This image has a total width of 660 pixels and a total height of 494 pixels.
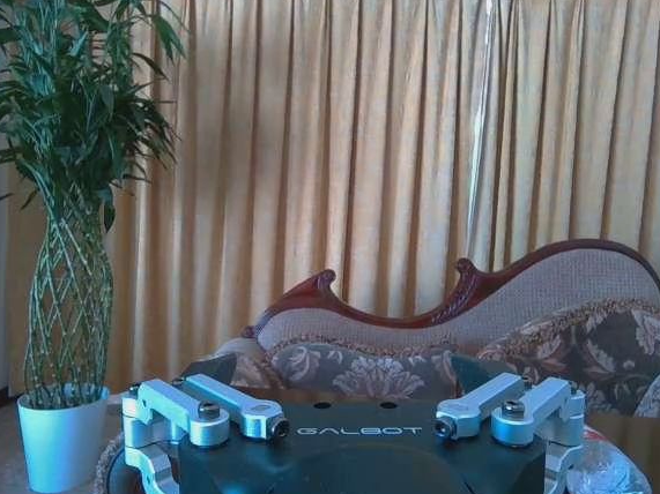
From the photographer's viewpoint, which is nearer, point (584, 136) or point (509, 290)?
point (509, 290)

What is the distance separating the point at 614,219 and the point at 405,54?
4.564 feet

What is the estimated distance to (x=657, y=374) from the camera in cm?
151.2

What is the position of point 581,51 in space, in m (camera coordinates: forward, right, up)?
(2.377, 1.299, 1.011)

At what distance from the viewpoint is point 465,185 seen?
2.376m

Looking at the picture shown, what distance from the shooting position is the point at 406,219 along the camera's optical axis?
2.397m

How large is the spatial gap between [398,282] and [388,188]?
49.6 centimetres

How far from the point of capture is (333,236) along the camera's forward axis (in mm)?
2425

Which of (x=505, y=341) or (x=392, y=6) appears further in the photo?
(x=392, y=6)

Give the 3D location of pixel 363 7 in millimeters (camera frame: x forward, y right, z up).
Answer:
(2377, 173, 1242)

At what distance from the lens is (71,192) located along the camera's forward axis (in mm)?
1745

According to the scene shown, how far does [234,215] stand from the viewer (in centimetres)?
245.9

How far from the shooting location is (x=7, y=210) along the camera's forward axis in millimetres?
2439

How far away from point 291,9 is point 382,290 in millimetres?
1548

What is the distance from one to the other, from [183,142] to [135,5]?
29.24 inches

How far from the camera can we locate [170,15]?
2413 millimetres

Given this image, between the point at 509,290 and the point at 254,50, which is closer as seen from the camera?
the point at 509,290

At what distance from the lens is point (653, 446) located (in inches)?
22.22

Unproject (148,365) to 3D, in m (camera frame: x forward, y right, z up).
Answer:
(2.463, -0.998, -0.652)

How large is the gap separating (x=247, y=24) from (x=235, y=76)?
0.277 m

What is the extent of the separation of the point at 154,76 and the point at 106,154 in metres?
0.878
